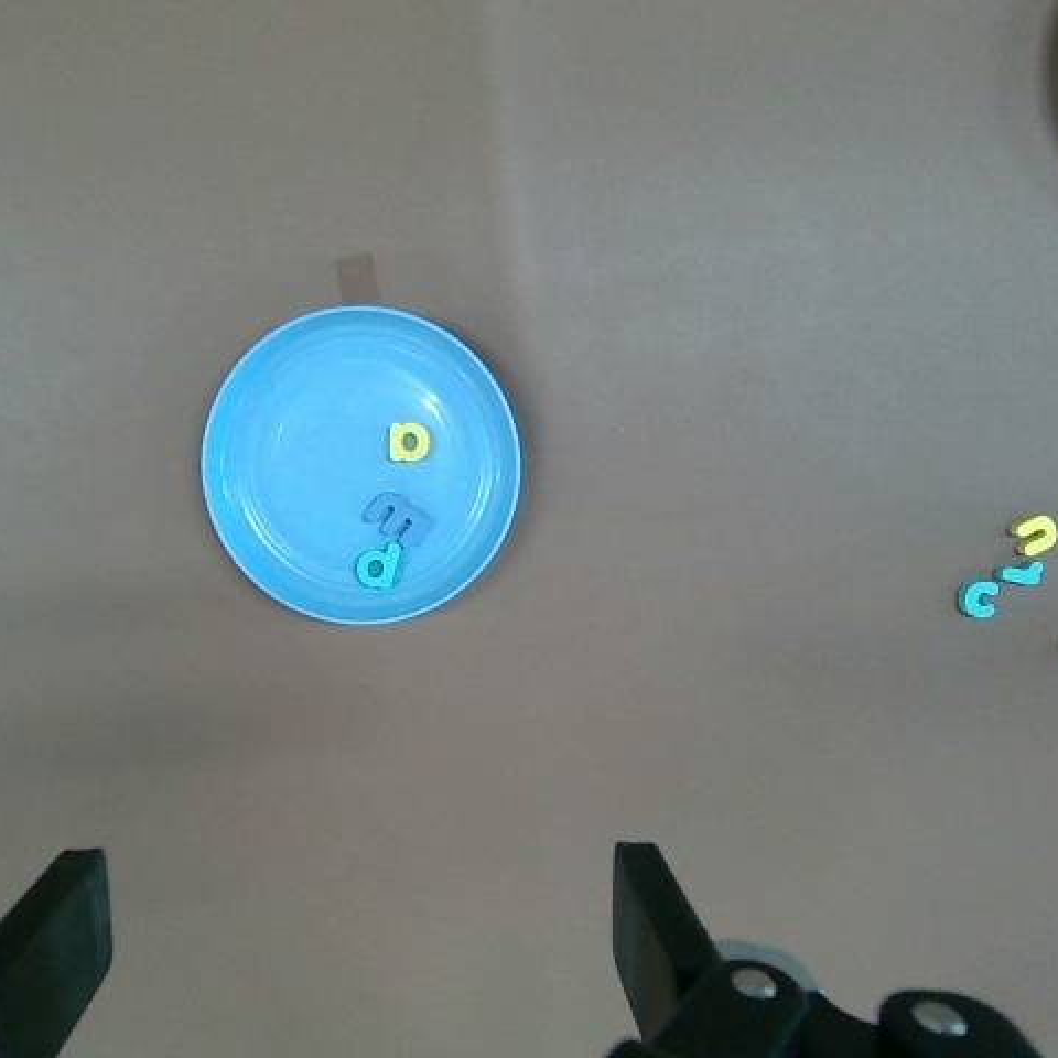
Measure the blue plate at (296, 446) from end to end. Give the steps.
True span ≈ 19.5 cm
Edges: (203, 465), (519, 465)
Apparent span = 519 - 203 = 316 px
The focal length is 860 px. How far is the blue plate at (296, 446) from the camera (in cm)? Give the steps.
Depth = focal length · true span / apparent span = 860 · 19.5 / 316 = 53.1 cm
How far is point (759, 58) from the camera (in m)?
0.518
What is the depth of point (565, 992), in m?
0.609
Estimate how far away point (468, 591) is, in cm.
56.5
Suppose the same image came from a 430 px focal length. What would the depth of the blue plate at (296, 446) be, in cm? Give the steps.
Depth = focal length · true span / apparent span = 430 · 19.5 / 316 = 26.5 cm
